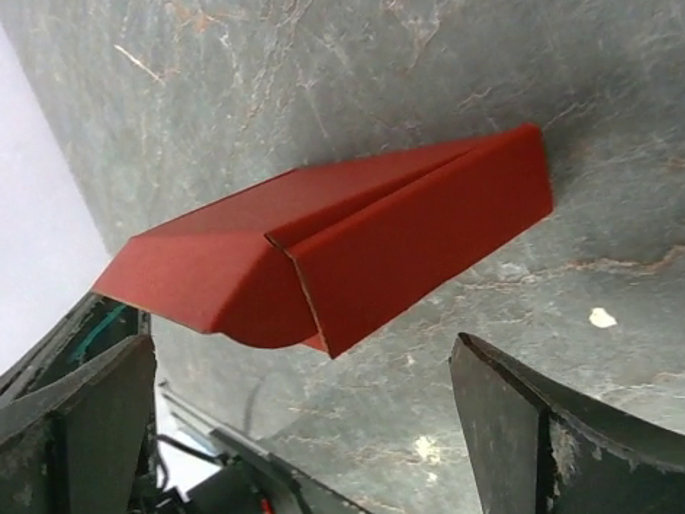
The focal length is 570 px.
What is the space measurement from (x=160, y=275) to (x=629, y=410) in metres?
0.14

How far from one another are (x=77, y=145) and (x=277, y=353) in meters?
0.36

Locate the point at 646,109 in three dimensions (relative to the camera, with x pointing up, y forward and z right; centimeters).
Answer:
(3.2, 12.9, 6.7)

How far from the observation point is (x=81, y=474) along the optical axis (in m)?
0.10

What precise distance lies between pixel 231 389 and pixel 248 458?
71 millimetres

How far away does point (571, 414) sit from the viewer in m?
0.09

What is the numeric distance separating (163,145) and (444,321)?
0.803 feet

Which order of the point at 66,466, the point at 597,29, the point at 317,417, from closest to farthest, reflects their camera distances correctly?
the point at 66,466, the point at 597,29, the point at 317,417

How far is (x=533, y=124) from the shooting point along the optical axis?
0.499 feet

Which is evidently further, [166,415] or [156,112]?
[166,415]

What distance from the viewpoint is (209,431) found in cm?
60.7

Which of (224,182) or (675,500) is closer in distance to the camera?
(675,500)

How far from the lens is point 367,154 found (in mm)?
211

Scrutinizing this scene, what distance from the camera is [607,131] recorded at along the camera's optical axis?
138mm

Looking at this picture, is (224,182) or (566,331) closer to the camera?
(566,331)

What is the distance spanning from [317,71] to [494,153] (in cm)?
9.6

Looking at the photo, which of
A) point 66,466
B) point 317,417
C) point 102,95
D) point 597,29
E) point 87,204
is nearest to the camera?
point 66,466

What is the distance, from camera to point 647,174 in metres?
0.14

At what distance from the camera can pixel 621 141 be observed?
0.14 m

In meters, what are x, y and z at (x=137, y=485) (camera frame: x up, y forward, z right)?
(-0.088, 0.209, -0.079)

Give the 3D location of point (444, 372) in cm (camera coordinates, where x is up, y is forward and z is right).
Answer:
(-4.6, 22.8, 4.1)

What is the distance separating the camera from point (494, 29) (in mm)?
150

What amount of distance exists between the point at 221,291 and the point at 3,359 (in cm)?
70.7
